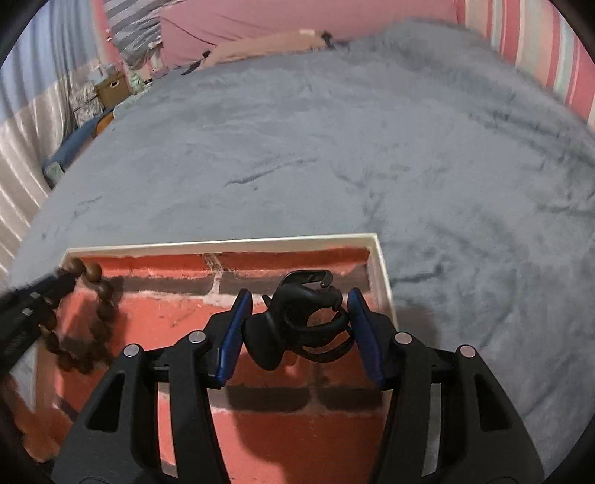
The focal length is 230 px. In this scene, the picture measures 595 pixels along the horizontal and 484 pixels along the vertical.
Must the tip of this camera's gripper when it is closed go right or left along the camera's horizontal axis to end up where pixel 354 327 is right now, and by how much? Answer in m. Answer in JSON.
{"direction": "right", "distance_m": 0.024}

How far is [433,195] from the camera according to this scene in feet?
0.678

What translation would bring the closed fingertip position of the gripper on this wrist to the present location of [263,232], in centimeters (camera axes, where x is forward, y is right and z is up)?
(6.7, -3.1, 4.0)

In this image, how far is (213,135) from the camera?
0.325 metres

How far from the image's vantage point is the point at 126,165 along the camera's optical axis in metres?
0.325

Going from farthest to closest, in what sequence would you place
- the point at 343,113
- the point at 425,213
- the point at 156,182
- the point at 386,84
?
the point at 386,84
the point at 343,113
the point at 156,182
the point at 425,213

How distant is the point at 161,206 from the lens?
0.779ft

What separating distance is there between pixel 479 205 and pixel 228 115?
1.362 ft

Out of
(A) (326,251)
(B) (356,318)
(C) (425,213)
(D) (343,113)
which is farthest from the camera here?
(D) (343,113)

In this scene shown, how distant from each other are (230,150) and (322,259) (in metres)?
0.213

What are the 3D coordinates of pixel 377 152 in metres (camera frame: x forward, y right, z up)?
(0.256, 0.097, 0.103)

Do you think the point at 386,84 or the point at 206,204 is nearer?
the point at 206,204

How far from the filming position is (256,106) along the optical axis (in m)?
0.376

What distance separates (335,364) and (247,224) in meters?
0.137

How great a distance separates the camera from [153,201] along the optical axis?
245 millimetres

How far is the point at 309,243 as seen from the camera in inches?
5.88

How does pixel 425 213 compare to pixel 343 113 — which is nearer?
pixel 425 213

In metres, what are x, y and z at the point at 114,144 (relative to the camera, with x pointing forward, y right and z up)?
(0.416, -0.471, 0.239)

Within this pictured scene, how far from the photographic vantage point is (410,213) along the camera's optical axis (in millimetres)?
195

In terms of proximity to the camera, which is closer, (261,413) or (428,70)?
(261,413)

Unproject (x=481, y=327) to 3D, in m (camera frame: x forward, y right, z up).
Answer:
(0.123, 0.140, -0.069)

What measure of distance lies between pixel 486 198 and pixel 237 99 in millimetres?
479

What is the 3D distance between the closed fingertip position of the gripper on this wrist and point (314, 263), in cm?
4.0

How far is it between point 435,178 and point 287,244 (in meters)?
0.192

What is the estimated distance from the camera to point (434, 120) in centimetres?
31.2

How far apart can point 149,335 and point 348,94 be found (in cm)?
48.5

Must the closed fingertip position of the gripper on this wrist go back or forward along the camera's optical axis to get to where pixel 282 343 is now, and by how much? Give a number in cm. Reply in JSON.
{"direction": "back", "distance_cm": 3.2}
